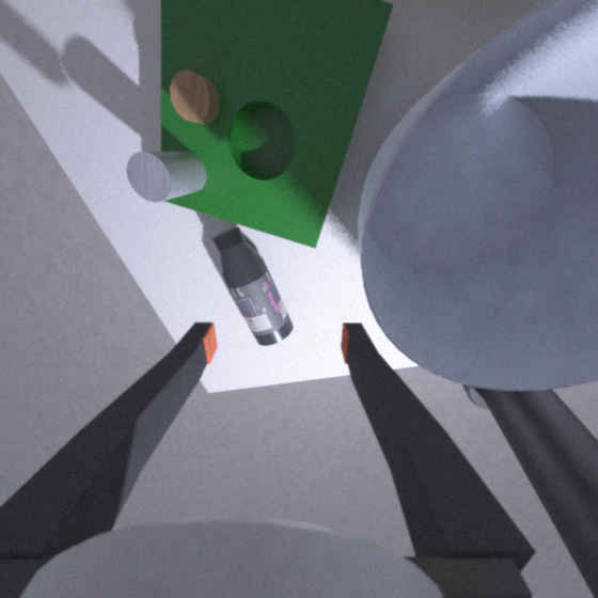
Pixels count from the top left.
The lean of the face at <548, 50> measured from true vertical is 4 deg.
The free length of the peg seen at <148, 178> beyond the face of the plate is 0.05m.
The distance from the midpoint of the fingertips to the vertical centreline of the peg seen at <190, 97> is 0.14m.
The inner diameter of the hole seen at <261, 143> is 0.05m.
